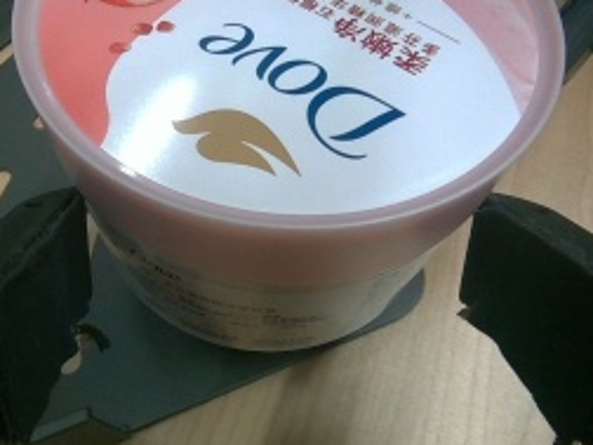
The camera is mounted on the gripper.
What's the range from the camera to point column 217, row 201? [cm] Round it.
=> around 6 centimeters
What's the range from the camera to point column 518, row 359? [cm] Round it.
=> around 9 centimeters
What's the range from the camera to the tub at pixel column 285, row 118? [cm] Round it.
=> around 7 centimeters
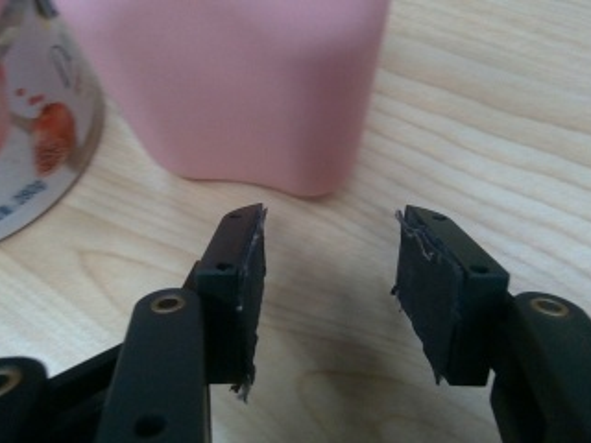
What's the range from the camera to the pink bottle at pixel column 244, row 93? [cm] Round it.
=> around 9 centimeters
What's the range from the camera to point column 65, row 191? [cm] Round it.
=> around 13 centimeters
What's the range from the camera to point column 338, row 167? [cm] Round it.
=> around 12 centimeters
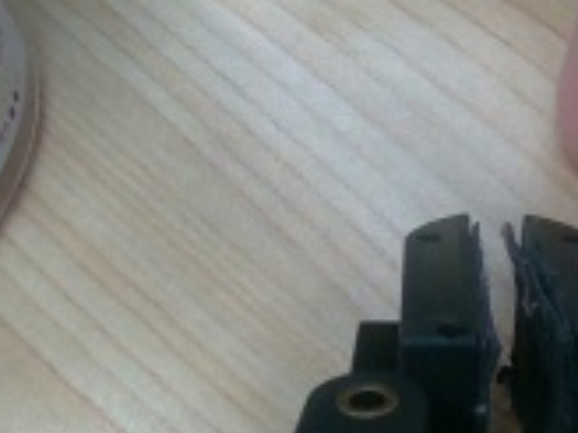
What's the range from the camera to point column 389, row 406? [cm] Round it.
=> around 7 centimeters
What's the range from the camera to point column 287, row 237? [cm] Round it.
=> around 13 centimeters
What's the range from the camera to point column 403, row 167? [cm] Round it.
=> around 13 centimeters
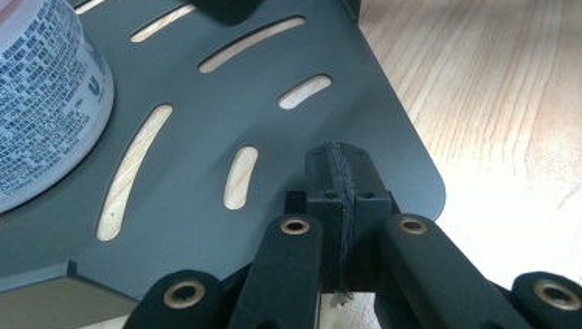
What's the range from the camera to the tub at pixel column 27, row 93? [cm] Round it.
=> around 10 centimeters
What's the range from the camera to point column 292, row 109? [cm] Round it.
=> around 13 centimeters
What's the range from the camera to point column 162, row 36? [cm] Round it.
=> around 16 centimeters
